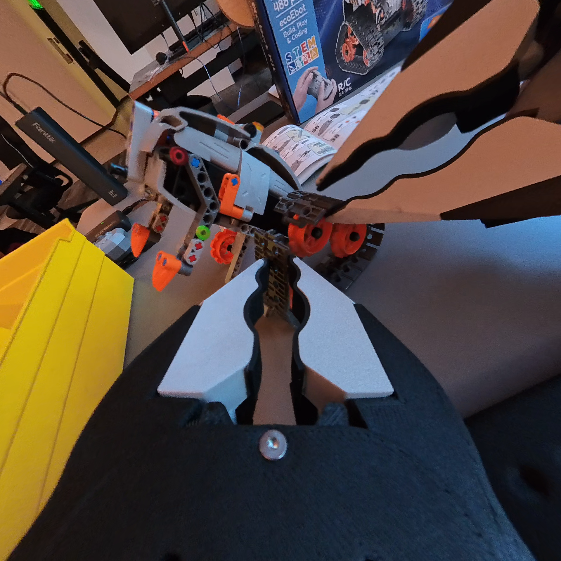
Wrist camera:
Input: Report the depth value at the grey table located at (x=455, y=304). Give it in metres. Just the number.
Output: 0.163
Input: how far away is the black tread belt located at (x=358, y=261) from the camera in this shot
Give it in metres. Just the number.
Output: 0.196
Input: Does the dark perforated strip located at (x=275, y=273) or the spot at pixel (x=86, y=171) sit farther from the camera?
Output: spot at pixel (x=86, y=171)
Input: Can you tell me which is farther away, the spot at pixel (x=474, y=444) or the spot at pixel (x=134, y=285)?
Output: spot at pixel (x=134, y=285)
